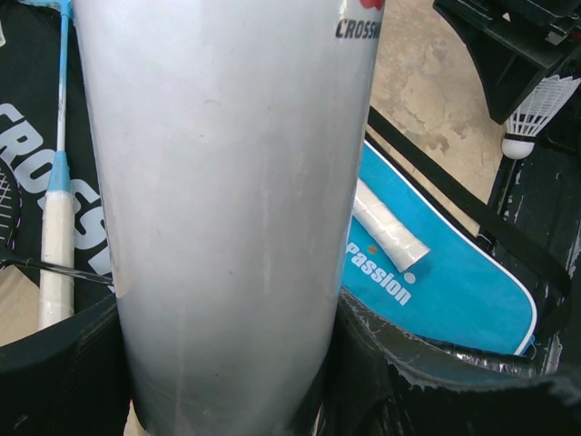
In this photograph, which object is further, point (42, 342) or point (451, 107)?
point (451, 107)

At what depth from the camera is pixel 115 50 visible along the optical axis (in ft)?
0.199

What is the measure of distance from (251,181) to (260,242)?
1.2 centimetres

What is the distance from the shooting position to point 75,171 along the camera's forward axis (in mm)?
371

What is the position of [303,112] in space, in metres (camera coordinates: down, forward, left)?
(-0.018, 0.065, -0.002)

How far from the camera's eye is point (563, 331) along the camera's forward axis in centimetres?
32.9

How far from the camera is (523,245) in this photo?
36.2 centimetres

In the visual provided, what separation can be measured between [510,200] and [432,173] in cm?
7.4

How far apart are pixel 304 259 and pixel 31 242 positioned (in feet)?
1.174

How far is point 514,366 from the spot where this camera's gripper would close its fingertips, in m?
0.228

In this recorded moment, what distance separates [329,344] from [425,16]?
19.27 inches

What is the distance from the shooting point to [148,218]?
2.79 inches

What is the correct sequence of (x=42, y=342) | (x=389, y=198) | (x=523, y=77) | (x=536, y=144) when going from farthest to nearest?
(x=536, y=144), (x=389, y=198), (x=523, y=77), (x=42, y=342)

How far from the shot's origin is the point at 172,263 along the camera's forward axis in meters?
0.073

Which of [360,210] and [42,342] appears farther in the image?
[360,210]

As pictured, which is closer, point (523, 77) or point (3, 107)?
point (523, 77)

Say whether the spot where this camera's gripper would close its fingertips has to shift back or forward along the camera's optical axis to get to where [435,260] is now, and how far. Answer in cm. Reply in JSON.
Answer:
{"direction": "forward", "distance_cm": 19.7}

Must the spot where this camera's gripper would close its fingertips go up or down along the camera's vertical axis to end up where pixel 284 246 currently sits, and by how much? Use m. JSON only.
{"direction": "up", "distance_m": 0.021}

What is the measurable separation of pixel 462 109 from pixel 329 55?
0.415 m

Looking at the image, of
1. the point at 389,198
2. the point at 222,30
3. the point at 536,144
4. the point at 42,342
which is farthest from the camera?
the point at 536,144

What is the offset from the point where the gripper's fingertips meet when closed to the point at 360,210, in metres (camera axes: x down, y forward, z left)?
(-0.033, 0.204, -0.081)

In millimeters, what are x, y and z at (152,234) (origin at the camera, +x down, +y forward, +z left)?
(3, 72, 26)

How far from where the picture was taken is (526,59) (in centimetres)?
29.3

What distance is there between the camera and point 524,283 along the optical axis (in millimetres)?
350

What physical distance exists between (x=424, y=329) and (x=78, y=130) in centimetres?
37.7

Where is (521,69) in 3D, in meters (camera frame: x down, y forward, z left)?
(-0.112, 0.309, -0.174)

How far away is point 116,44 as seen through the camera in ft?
0.197
